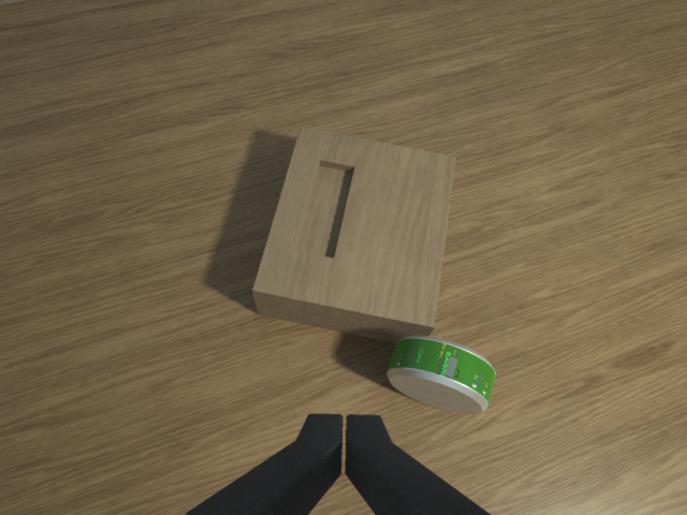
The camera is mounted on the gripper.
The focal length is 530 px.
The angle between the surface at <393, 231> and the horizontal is 0°.
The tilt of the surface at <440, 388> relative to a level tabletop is 89°.
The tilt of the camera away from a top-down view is 26°.
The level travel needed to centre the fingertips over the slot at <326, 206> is 9 in.
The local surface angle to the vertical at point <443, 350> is 78°.
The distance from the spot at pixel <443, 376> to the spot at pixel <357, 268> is 5 in.
